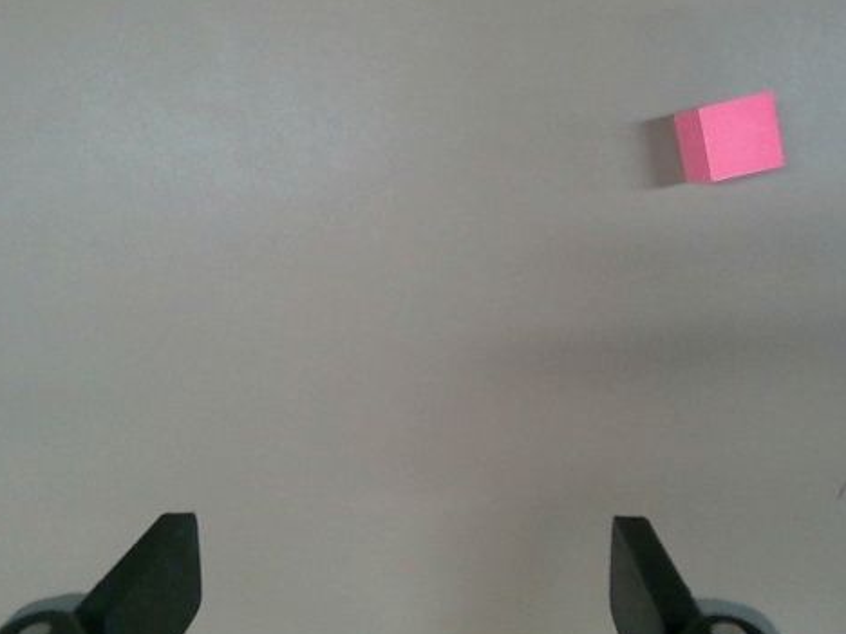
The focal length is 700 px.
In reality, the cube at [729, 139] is 7.5 centimeters wide.
